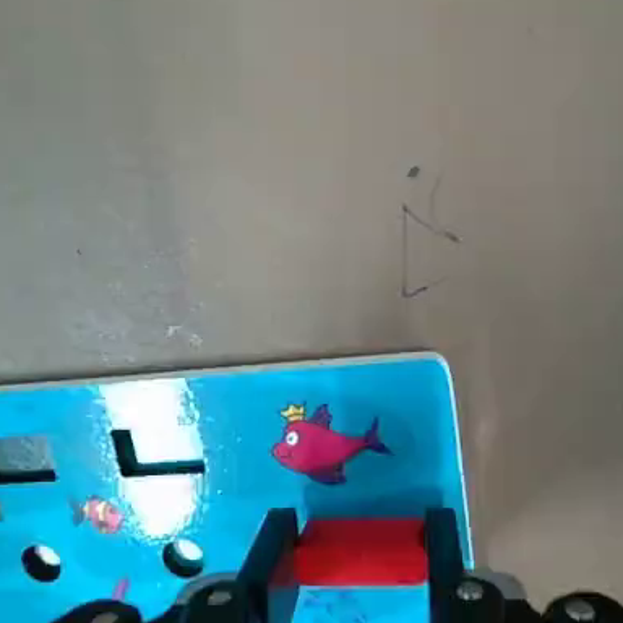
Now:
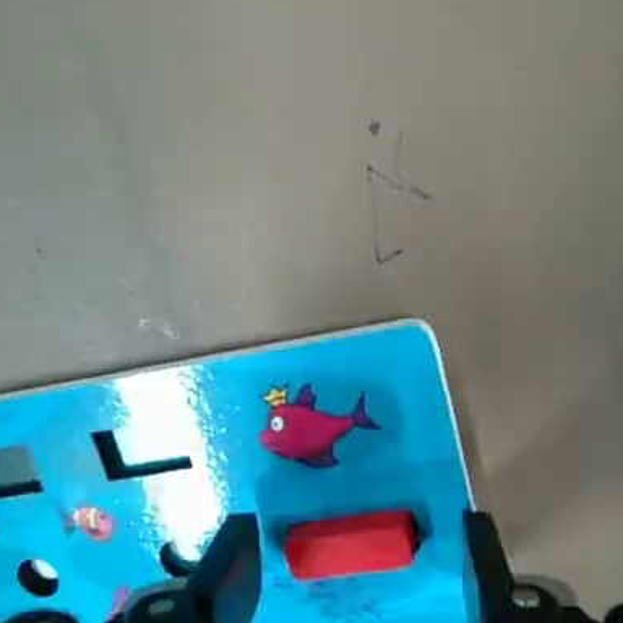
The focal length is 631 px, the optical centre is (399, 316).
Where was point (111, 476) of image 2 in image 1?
[124, 472]
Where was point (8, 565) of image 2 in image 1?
[14, 548]
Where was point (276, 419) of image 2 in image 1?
[291, 434]
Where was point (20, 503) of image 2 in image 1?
[32, 490]
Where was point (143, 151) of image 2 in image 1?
[190, 169]
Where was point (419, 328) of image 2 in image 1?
[436, 362]
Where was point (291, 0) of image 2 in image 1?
[347, 44]
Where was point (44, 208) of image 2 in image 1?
[88, 212]
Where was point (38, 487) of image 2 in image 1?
[51, 476]
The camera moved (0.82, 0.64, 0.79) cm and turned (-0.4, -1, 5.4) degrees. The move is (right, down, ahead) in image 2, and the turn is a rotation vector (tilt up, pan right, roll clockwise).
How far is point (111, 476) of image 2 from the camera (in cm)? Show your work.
Match in image 1: (124, 472)
Lens distortion: small
Corrected for the turn = (124, 472) rotated by (0.4, 1, -5.4) degrees = (153, 491)
Parallax in x = 153 - 111 = 42 px
Pixels from centre = 153 - 399 = -246 px
Depth = (focal length × move right - pixels from centre × move ahead) / parallax = (631 × 0.82 - (-246) × 0.79) / 42 = (517.42 - (-194.34)) / 42 = 711.76 / 42 = 16.9 cm
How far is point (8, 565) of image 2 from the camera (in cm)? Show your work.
Match in image 1: (14, 548)
Lens distortion: small
Corrected for the turn = (14, 548) rotated by (0.4, 1, -5.4) degrees = (53, 575)
Parallax in x = 53 - 8 = 45 px
Pixels from centre = 53 - 399 = -346 px
Depth = (focal length × move right - pixels from centre × move ahead) / parallax = (631 × 0.82 - (-346) × 0.79) / 45 = (517.42 - (-273.34)) / 45 = 790.76 / 45 = 17.6 cm
